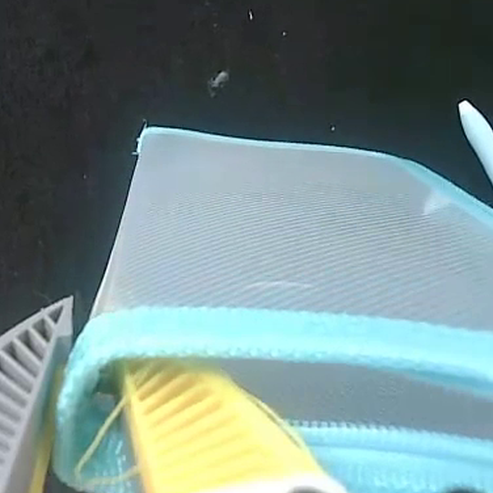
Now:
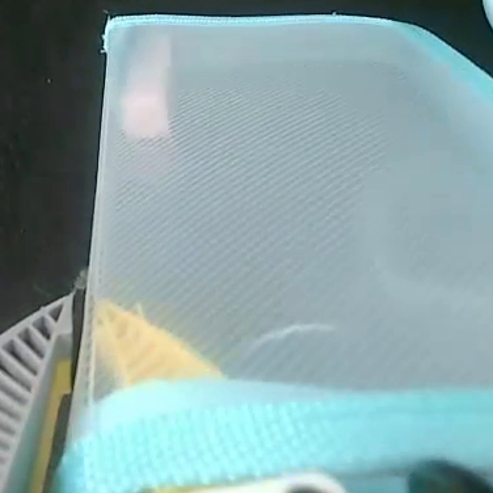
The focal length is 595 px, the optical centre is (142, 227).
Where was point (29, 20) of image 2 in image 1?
[70, 125]
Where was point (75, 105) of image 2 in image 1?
[105, 197]
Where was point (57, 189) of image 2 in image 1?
[85, 270]
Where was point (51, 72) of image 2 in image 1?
[87, 169]
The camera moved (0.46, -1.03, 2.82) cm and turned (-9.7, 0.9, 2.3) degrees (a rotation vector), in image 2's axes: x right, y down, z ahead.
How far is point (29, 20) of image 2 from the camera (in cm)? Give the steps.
Match in image 1: (70, 125)
Lens distortion: small
With the camera's turn undone = (70, 125) rotated by (9.7, -0.9, -2.3) degrees = (51, 20)
Shift in x = 51 − 29 = 22 px
Pixels from centre = 51 − 142 = -91 px
Depth = (focal length × move right − pixels from centre × move ahead) / shift = (595 × 0.46 − (-91) × 2.82) / 22 = (273.7 − (-256.62)) / 22 = 530.32 / 22 = 24.1 cm
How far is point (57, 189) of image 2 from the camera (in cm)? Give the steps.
Match in image 1: (85, 270)
Lens distortion: small
With the camera's turn undone = (85, 270) rotated by (9.7, -0.9, -2.3) degrees = (75, 171)
Shift in x = 75 − 57 = 18 px
Pixels from centre = 75 − 142 = -67 px
Depth = (focal length × move right − pixels from centre × move ahead) / shift = (595 × 0.46 − (-67) × 2.82) / 18 = (273.7 − (-188.94)) / 18 = 462.64 / 18 = 25.7 cm
